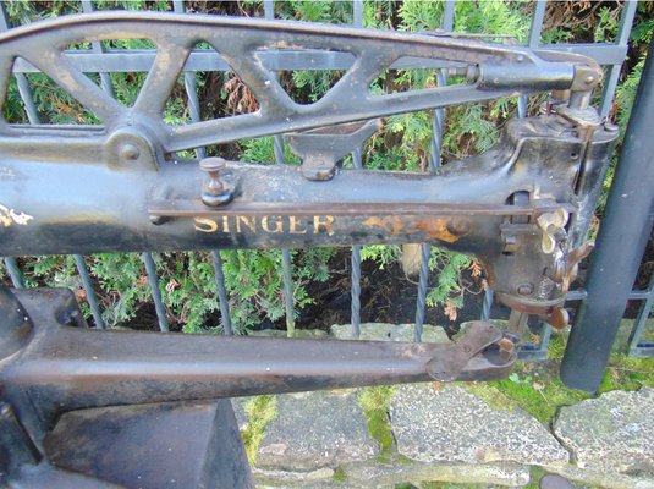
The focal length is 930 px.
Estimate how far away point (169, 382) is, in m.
0.70
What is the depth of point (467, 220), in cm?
68.8
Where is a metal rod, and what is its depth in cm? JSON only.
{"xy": [355, 262], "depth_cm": 96.3}
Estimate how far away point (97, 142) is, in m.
0.67
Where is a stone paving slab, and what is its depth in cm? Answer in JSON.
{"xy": [467, 429], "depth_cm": 96.1}
